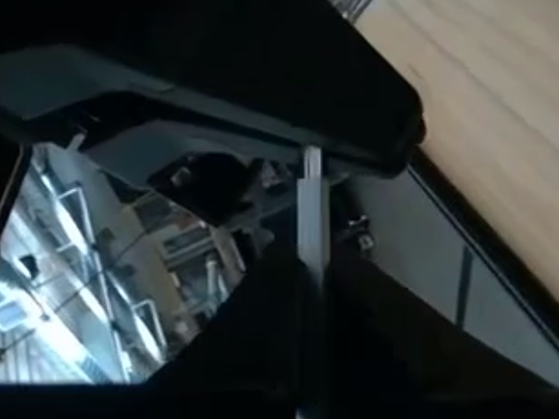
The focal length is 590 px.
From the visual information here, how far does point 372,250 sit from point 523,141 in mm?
3982

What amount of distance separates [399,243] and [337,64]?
11.955ft

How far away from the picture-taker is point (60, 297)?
464.9cm

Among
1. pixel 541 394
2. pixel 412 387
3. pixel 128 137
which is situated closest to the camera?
pixel 541 394

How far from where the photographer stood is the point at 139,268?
4.788 metres

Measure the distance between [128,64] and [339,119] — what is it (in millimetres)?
36

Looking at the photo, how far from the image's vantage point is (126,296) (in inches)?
188.37

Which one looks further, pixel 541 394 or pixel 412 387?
pixel 412 387

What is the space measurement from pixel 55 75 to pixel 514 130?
351mm

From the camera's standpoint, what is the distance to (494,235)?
1.589 feet

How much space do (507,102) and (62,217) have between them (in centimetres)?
473.0

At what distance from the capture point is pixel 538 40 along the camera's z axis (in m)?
0.329

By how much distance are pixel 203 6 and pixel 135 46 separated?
13mm

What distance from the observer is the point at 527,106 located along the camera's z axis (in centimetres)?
36.8

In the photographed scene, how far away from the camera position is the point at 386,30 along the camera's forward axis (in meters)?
0.508

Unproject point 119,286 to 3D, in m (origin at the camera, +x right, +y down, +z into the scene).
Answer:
(-1.293, 0.619, 4.773)

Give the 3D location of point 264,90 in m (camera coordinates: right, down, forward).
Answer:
(-0.002, -0.019, 0.092)

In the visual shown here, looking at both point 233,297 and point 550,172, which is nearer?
point 233,297

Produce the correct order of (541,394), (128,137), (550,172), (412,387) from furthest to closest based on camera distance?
(550,172) → (128,137) → (412,387) → (541,394)

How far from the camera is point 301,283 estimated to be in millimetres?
87

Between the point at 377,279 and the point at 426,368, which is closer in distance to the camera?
the point at 426,368

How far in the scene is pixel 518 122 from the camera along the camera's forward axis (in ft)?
1.263

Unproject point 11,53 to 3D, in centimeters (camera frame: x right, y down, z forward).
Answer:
(-4.5, -2.6, 9.7)
